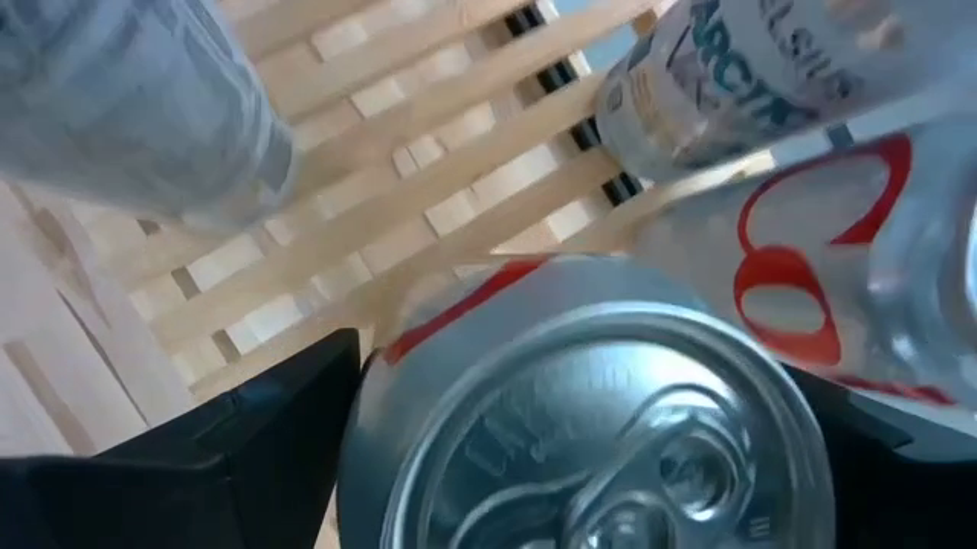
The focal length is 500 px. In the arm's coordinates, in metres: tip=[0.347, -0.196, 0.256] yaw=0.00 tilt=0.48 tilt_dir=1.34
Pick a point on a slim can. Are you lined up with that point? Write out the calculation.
Slim can: at (822, 250)
Going straight down, the gripper lands at: (533, 354)
Error right in the picture ≈ 0.062 m
Error up in the picture ≈ 0.022 m
Picture right, in the arm's axes = (cos(yaw), sin(yaw)) = (cos(0.00), sin(0.00)) = (1.000, 0.000)
Picture up, in the arm's axes = (-sin(yaw), cos(yaw)) = (0.000, 1.000)
Move = error right · picture right + error up · picture up = 0.062 · (1.000, 0.000) + 0.022 · (0.000, 1.000) = (0.062, 0.022) m
Target = tip + move = (0.347, -0.196) + (0.062, 0.022) = (0.409, -0.174) m
Length of the move = √(0.062² + 0.022²) = 0.066 m
Lined up (within 0.02 m)? 0.066 ≥ 0.02, so no
